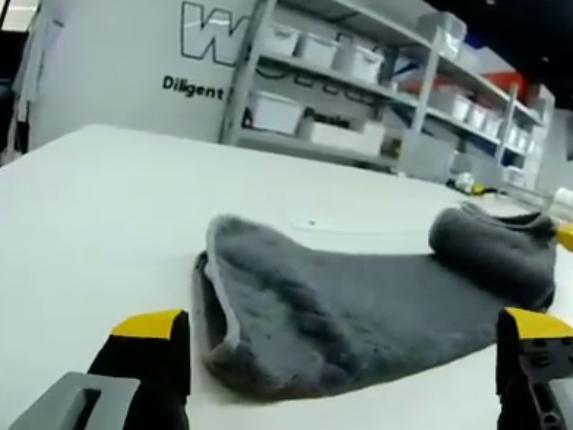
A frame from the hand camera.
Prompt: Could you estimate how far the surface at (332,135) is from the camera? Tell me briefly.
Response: In this image, the depth of the surface at (332,135) is roughly 2.44 metres.

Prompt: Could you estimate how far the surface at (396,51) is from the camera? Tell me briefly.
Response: In this image, the depth of the surface at (396,51) is roughly 2.75 metres.

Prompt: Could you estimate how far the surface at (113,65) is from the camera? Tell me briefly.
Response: In this image, the depth of the surface at (113,65) is roughly 1.97 metres.

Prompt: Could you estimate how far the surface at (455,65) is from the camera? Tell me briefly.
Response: In this image, the depth of the surface at (455,65) is roughly 2.43 metres.

